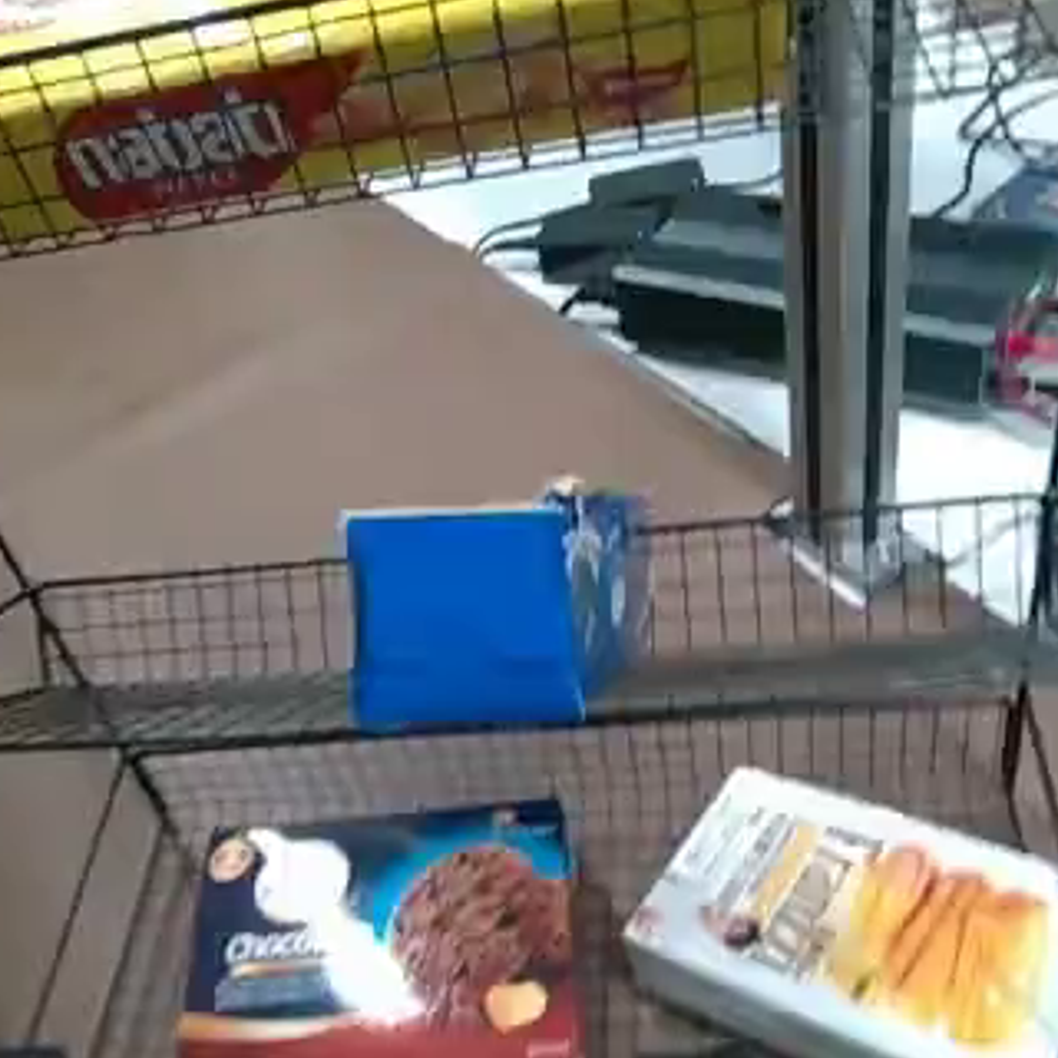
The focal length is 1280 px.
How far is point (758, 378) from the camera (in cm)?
80.2
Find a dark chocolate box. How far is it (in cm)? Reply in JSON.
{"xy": [378, 983], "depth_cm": 49.0}
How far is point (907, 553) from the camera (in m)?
0.67
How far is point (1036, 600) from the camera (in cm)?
47.0
